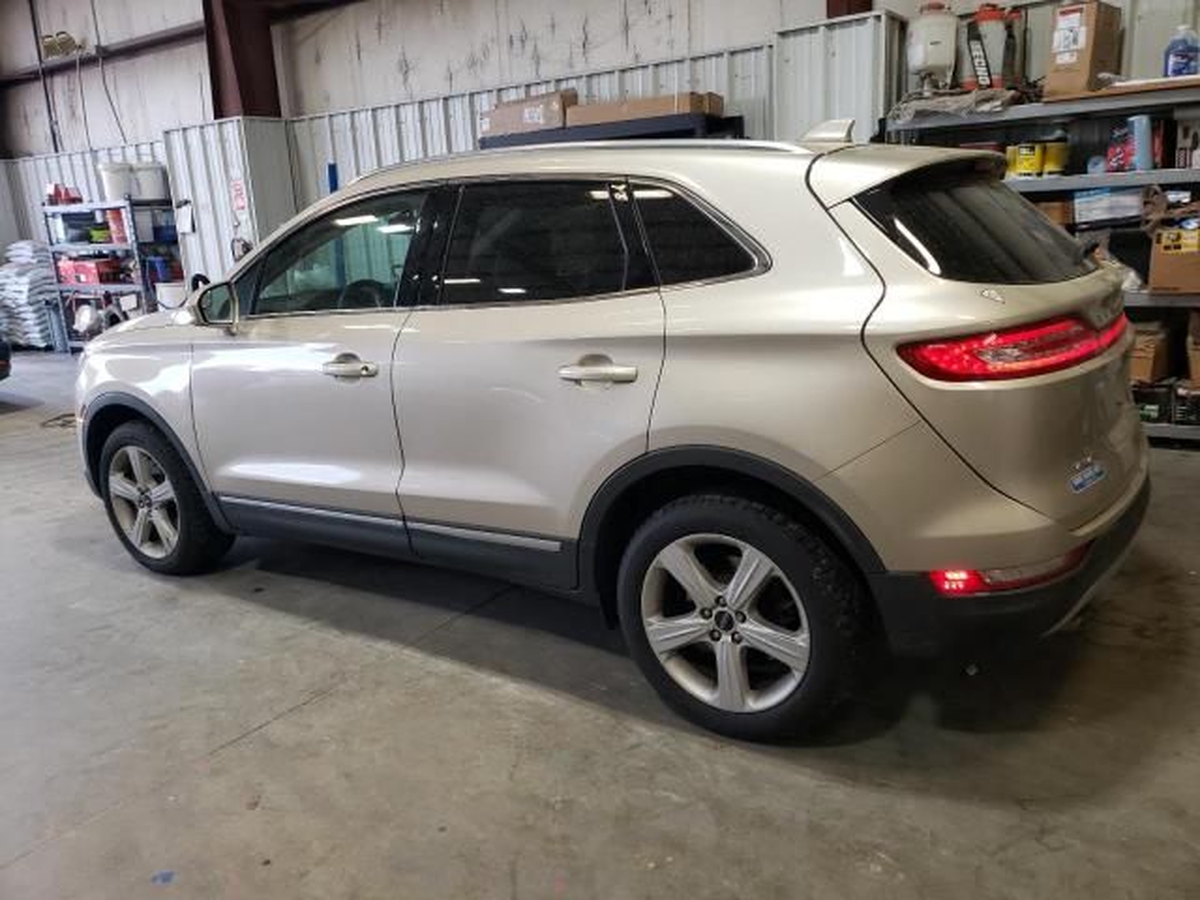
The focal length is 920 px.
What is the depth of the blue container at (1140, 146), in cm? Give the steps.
Endpoints: (1139, 114), (1145, 170)
Actual size ≈ 29.7 cm
Apparent size = √((1145 - 1139)² + (170 - 114)²) = 56 px
Depth = focal length · actual size / apparent size = 920 · 29.7 / 56 = 487.9 cm
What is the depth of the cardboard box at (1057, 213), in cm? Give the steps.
Endpoints: (1036, 205), (1072, 205)
Actual size ≈ 20.3 cm
Apparent size = 1072 - 1036 = 36 px
Depth = focal length · actual size / apparent size = 920 · 20.3 / 36 = 518.8 cm
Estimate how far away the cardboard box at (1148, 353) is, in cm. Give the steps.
Endpoints: (1149, 322), (1148, 384)
Actual size ≈ 33.5 cm
Apparent size = √((1149 - 1148)² + (384 - 322)²) = 62 px
Depth = focal length · actual size / apparent size = 920 · 33.5 / 62 = 497.1 cm
